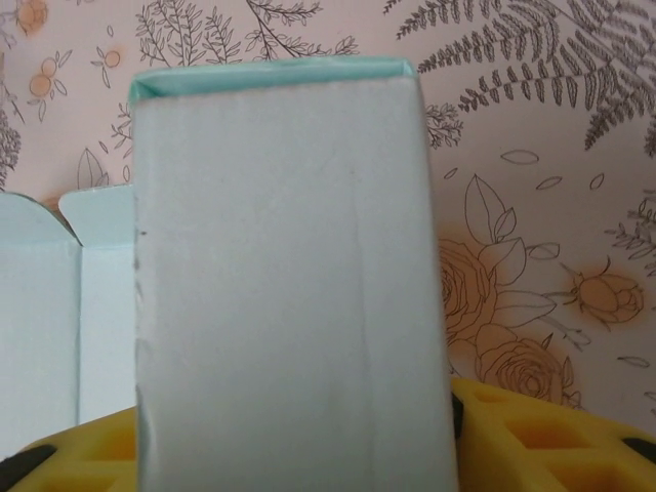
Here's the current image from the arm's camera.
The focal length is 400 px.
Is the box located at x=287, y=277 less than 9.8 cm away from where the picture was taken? yes
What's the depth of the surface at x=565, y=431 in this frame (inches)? 2.6 in
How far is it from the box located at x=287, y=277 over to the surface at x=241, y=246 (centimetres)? 0.7 cm
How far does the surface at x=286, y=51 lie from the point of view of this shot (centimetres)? 16.8 cm
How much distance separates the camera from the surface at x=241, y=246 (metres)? 0.051 m
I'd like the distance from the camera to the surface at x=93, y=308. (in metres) 0.177 m
